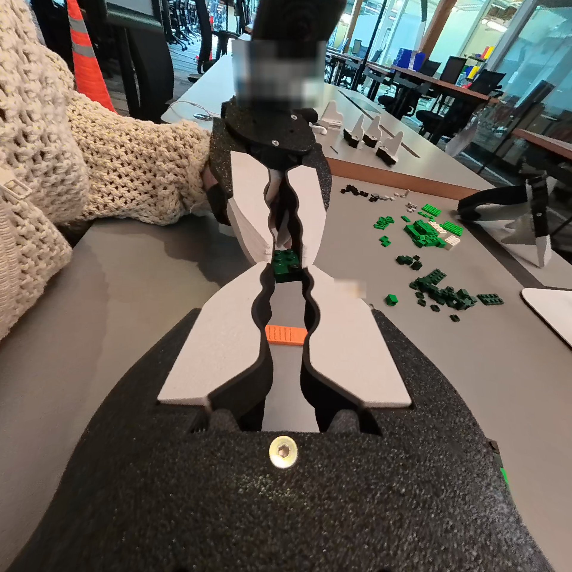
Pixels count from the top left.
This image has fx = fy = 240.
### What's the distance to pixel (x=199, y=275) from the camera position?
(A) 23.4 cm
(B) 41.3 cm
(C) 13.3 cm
A

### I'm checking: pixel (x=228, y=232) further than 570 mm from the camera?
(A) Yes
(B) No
B

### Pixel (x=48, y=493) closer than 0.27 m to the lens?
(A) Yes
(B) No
A

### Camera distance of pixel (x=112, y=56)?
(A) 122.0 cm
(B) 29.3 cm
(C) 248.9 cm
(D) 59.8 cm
C

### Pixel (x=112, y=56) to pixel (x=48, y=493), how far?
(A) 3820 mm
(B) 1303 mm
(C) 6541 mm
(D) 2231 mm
A

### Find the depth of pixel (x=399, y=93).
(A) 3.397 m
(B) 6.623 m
A

